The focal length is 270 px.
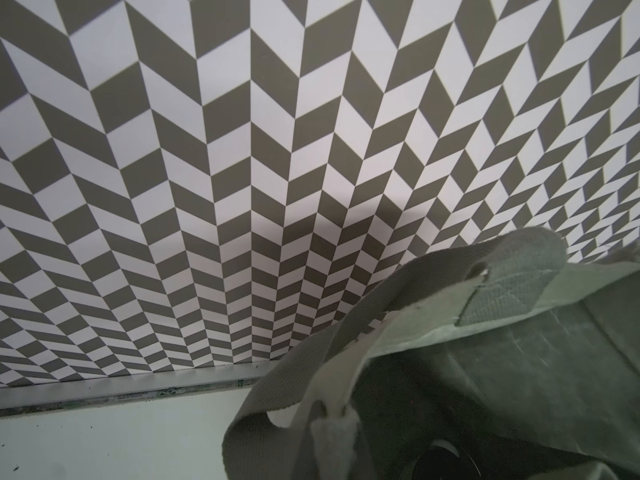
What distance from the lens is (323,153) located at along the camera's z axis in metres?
0.188

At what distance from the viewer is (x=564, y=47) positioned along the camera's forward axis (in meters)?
0.172

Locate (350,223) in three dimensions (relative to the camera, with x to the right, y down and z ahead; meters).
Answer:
(0.027, -0.012, 0.239)

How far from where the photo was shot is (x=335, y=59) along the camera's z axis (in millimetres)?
151

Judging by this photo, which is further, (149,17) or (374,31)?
(374,31)

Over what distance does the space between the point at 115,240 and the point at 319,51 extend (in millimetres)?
191

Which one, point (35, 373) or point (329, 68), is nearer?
point (329, 68)

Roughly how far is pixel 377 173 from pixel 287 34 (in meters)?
0.104

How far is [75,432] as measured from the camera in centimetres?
29.3

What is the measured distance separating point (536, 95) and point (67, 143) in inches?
11.62

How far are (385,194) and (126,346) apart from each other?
0.324 metres

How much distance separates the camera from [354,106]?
0.559 feet

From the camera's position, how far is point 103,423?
303mm

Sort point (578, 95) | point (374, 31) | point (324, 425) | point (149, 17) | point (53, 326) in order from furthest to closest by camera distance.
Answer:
point (53, 326), point (578, 95), point (374, 31), point (149, 17), point (324, 425)

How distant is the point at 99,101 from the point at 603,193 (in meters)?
0.419

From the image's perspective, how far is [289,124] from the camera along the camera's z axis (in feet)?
0.557

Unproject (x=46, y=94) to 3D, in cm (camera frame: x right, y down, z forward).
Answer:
(-13.8, -6.8, 13.5)

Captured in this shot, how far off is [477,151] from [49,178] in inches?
11.52

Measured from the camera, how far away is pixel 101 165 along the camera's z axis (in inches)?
6.43

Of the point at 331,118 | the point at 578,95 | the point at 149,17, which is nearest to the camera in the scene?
the point at 149,17

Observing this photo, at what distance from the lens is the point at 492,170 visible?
0.229 m

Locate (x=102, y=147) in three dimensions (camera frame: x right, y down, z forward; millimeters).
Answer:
(-128, -51, 157)

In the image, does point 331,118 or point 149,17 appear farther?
point 331,118
